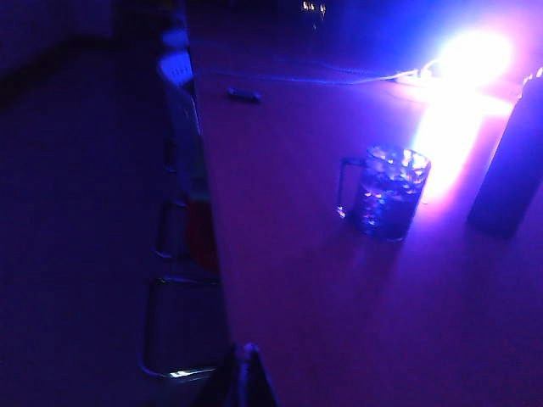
Which is nearer to us in this shot, the surface at (25, 115) or the surface at (200, 86)? Answer: It's the surface at (200, 86).
Of the two, the surface at (17, 262) and the surface at (121, 160), which is closest to the camera? Answer: The surface at (17, 262).
the surface at (158, 180) or the surface at (321, 338) nearer to camera Answer: The nearer one is the surface at (321, 338).
Distance between the surface at (17, 262) and the surface at (121, 160) please Answer: approx 0.93 m
Let me know the depth of the surface at (5, 124). Answer: The surface at (5, 124) sits about 2.34 m away.
What is the Euclidean distance between the surface at (5, 124) and the surface at (25, 115)? Answer: Estimated: 0.19 m.
